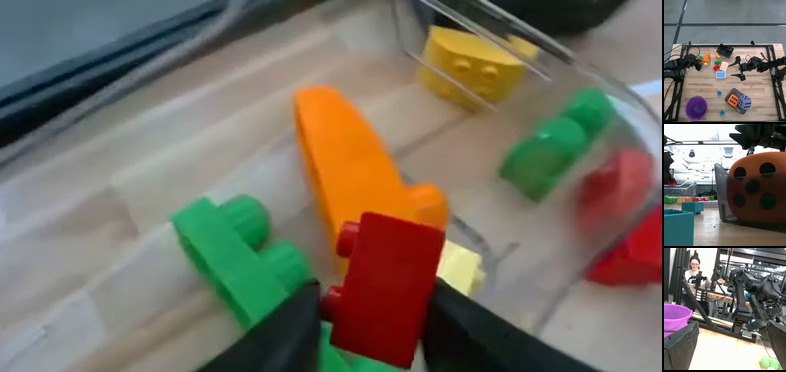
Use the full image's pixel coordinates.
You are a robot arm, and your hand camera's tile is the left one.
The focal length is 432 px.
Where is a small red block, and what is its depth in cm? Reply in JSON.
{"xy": [385, 287], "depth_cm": 9.0}
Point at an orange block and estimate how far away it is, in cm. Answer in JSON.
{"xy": [350, 164], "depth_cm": 21.0}
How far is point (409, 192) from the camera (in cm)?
20.8
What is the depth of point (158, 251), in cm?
22.3
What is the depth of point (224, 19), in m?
0.285
